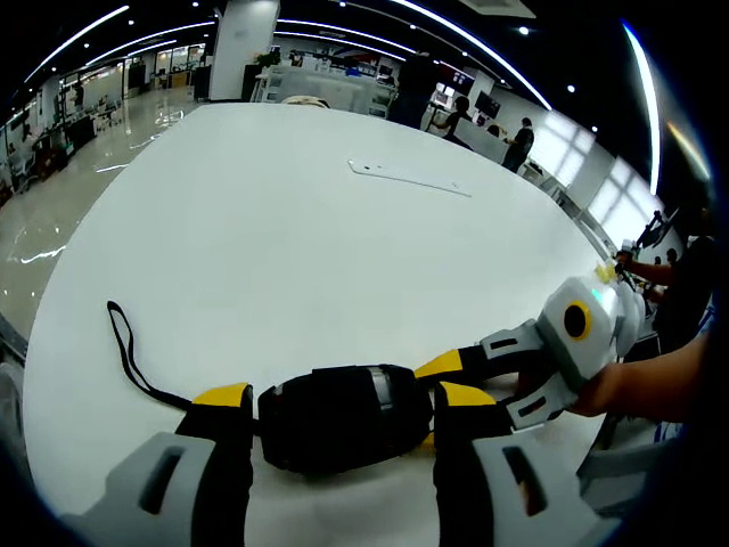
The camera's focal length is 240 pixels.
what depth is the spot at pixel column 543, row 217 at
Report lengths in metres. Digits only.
0.715

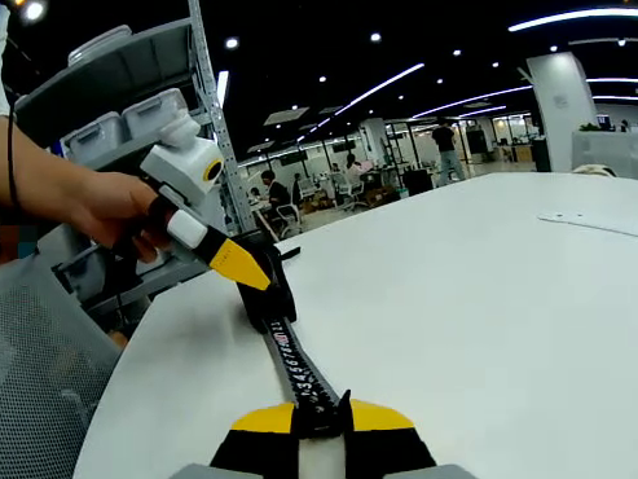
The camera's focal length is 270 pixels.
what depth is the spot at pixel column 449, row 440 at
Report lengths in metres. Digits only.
0.083

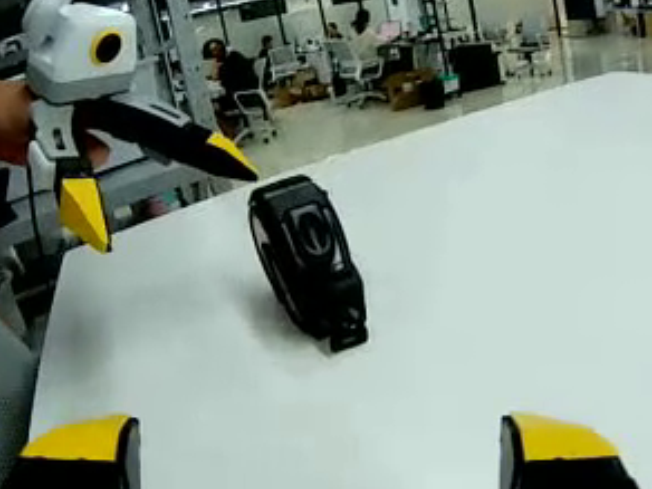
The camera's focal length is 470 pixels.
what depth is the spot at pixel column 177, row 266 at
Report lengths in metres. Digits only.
0.425

